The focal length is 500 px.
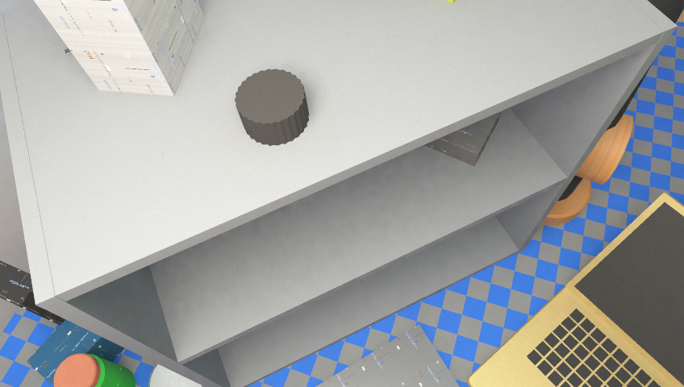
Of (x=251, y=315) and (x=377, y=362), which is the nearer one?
(x=251, y=315)

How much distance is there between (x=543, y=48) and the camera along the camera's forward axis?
0.400m

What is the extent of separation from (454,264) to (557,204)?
0.651ft

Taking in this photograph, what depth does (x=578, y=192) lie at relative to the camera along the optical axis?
0.824m

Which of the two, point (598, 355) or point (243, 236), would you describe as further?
point (598, 355)

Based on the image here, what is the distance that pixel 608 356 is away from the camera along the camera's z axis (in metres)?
0.719

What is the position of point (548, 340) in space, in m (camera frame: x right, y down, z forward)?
(0.305, 0.217, 0.734)

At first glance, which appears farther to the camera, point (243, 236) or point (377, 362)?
point (377, 362)

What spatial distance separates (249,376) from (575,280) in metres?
0.513

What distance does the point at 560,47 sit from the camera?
400 mm

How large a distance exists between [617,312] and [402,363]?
0.322 meters

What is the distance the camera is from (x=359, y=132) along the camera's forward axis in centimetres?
37.0

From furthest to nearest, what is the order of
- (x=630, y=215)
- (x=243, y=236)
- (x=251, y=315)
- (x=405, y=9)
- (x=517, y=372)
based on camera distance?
(x=630, y=215) > (x=517, y=372) > (x=243, y=236) > (x=251, y=315) > (x=405, y=9)

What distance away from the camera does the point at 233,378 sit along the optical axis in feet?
2.405

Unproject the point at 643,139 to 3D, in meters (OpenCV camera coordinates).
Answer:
(0.551, -0.100, 0.908)

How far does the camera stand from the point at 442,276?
79.0 cm

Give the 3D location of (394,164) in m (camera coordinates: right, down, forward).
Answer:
(0.067, -0.036, 0.626)

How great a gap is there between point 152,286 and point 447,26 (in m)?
0.408

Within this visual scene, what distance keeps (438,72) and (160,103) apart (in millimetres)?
222

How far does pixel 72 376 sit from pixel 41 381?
0.564ft

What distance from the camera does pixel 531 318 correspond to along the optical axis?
754 millimetres

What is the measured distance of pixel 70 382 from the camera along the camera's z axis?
2.086 feet

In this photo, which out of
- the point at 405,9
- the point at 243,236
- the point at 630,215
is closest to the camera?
the point at 405,9
